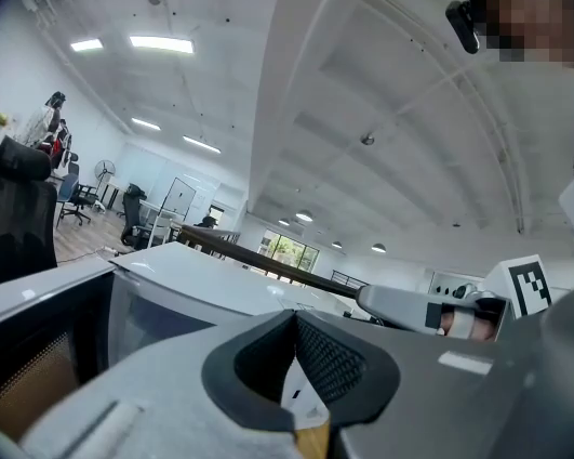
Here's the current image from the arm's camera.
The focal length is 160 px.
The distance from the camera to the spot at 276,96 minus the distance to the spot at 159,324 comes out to 96 cm.
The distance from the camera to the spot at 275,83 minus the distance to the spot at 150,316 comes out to 82 cm.
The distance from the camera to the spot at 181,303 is 18 cm.
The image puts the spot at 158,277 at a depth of 18 cm.
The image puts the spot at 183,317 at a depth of 19 cm.
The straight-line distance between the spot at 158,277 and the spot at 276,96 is 150 cm.
